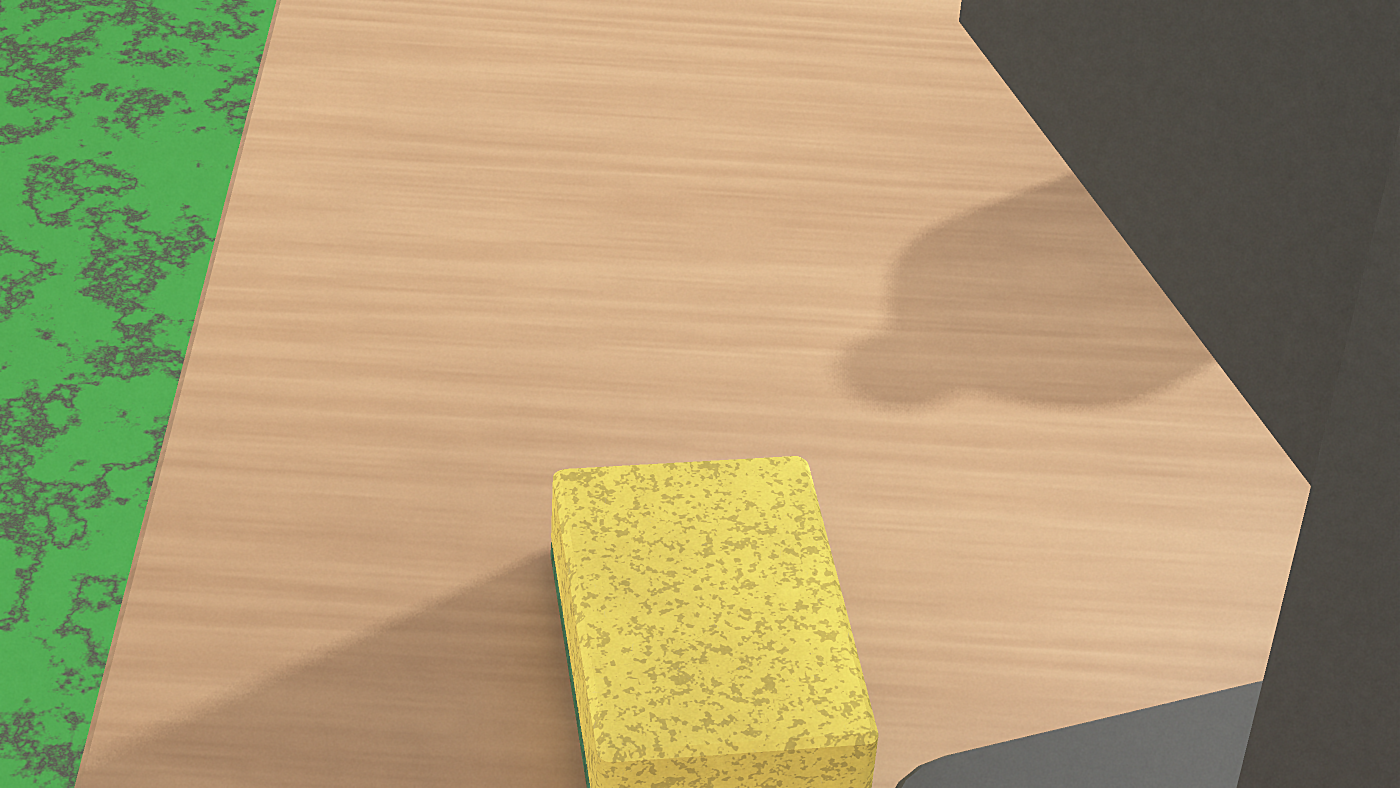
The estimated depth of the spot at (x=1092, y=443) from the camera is 885 mm.
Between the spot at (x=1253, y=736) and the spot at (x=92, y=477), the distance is 1551 mm.
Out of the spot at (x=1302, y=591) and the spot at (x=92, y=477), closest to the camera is the spot at (x=1302, y=591).
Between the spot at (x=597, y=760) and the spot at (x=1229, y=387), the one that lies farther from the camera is the spot at (x=1229, y=387).
